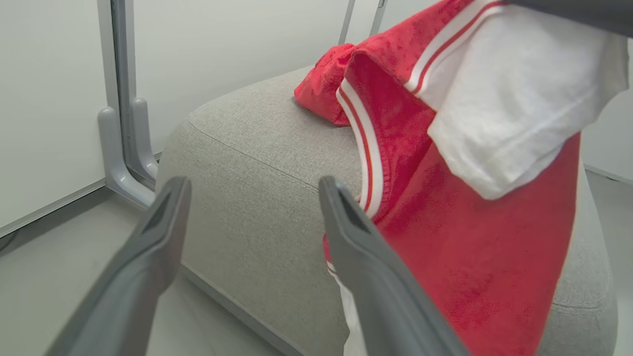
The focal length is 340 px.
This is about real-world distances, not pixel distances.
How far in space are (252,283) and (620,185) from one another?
5.113ft

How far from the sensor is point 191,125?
0.455 metres

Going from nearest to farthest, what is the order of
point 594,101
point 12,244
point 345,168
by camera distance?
point 594,101, point 345,168, point 12,244

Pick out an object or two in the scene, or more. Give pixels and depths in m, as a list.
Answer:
- seat (252, 166): 0.401 m

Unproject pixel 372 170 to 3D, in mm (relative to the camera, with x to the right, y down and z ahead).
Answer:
(41, -6, 263)

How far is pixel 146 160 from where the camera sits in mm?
762

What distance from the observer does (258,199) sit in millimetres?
394

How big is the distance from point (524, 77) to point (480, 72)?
0.023 m

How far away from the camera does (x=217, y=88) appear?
91.0 centimetres

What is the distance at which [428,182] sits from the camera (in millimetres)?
253

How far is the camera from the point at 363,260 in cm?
7.5

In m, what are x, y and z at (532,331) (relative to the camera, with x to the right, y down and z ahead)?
(0.133, 0.095, 0.231)

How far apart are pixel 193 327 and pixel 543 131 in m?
0.561

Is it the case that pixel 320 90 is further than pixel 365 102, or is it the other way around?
pixel 320 90

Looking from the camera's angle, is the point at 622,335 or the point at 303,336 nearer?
the point at 303,336

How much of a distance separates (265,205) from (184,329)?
0.320 meters

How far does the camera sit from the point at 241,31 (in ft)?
2.911

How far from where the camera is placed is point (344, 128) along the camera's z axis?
0.451m
